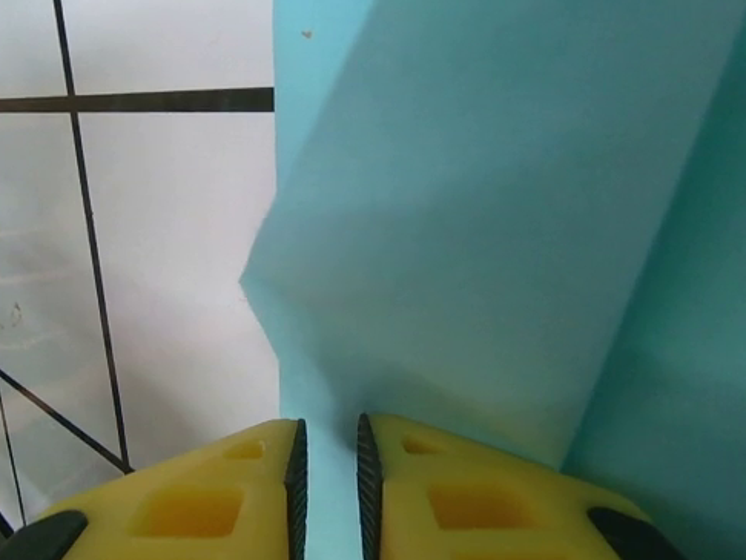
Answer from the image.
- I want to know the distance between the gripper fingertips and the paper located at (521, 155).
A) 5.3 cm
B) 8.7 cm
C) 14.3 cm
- A
